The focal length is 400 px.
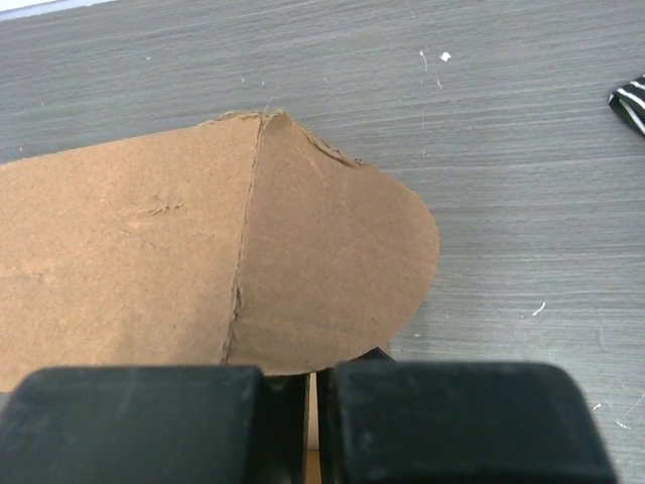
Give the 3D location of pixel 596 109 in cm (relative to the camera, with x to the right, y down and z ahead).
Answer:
(20.6, -10.1, 28.9)

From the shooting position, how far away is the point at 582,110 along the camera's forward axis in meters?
0.291

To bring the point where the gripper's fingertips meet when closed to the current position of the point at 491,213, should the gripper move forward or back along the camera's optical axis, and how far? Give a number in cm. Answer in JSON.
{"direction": "forward", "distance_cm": 14.9}

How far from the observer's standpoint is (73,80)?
1.357 feet

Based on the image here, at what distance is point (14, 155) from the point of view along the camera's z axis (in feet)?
1.382

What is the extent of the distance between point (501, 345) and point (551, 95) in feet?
0.630

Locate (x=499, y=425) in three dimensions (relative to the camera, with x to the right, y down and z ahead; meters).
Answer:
(0.014, 0.014, 0.031)

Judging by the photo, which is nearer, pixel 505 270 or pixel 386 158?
pixel 505 270

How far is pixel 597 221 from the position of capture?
28.0cm

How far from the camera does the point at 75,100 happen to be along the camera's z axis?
1.344 ft

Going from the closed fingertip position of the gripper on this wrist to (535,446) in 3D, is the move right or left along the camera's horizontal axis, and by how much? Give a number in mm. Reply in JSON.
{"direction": "right", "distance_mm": 19}

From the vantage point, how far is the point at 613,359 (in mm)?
268

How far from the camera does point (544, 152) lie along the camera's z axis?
294mm

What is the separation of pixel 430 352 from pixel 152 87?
0.355 m

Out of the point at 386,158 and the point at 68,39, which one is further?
the point at 68,39

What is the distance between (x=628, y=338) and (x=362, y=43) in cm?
30.3

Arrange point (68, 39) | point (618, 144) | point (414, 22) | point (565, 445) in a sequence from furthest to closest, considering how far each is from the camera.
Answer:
point (68, 39) → point (414, 22) → point (618, 144) → point (565, 445)

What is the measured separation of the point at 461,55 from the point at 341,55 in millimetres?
100

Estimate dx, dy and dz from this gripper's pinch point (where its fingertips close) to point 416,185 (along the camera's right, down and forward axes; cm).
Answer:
(8.1, -6.7, 16.5)

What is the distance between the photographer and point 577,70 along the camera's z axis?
0.295m

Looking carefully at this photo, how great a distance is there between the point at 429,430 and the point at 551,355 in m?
0.298

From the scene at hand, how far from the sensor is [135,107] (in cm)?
39.0

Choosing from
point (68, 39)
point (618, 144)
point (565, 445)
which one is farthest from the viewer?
point (68, 39)

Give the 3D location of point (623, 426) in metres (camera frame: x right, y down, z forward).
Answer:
(0.205, 0.120, 0.262)

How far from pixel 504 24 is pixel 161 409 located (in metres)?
0.375

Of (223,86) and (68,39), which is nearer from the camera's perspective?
(223,86)

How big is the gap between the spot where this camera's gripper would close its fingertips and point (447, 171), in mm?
206
